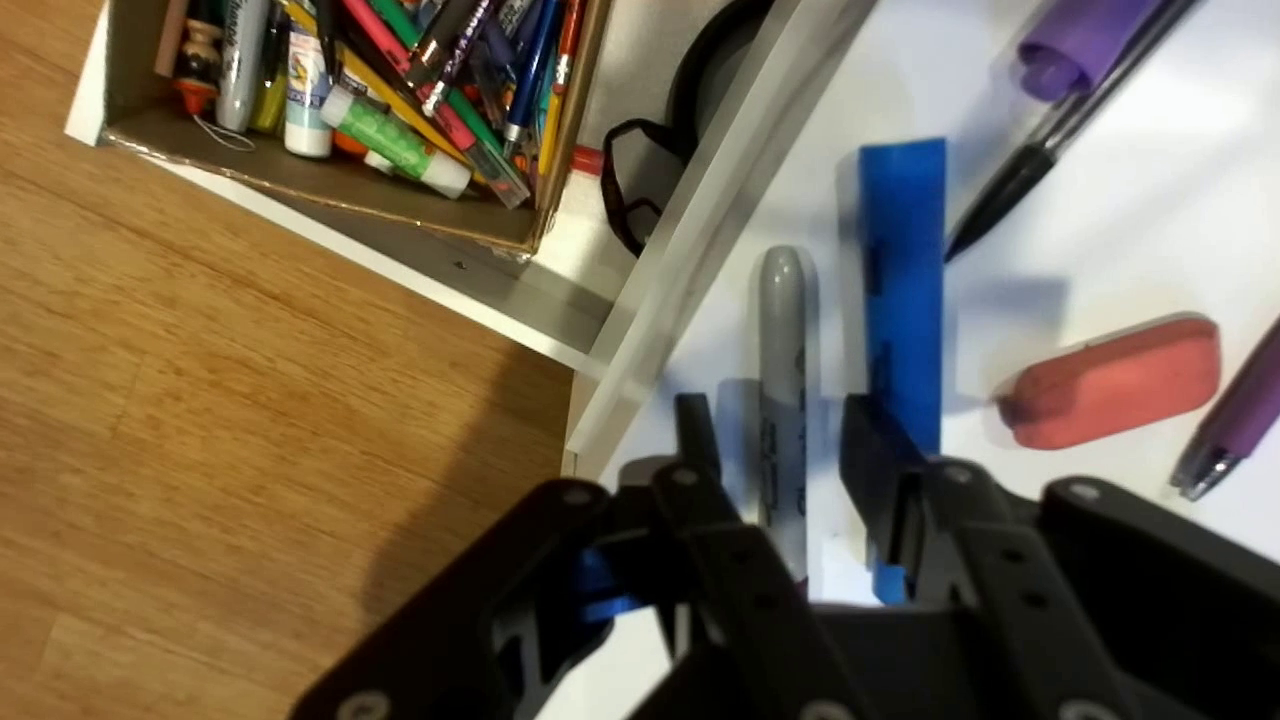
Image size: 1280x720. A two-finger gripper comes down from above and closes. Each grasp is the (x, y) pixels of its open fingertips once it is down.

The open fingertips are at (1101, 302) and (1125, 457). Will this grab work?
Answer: Yes

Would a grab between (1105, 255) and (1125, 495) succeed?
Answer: Yes

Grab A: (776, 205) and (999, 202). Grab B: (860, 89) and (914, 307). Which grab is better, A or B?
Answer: A

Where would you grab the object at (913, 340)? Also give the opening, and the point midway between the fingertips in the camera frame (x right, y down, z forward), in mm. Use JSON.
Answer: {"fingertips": [[811, 296], [969, 277]], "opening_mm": 38, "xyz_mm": [58, -18, 173]}

